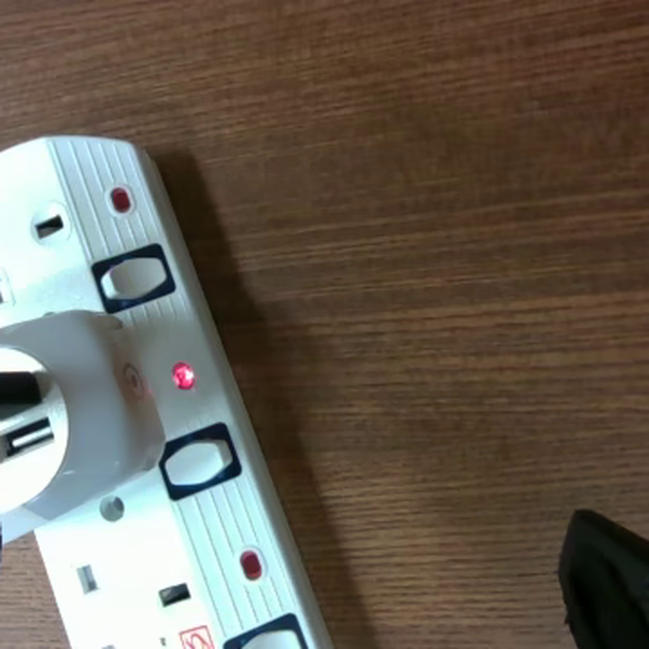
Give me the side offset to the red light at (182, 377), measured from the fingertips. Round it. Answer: 3 cm to the left
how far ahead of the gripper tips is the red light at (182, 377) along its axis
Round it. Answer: 7 cm
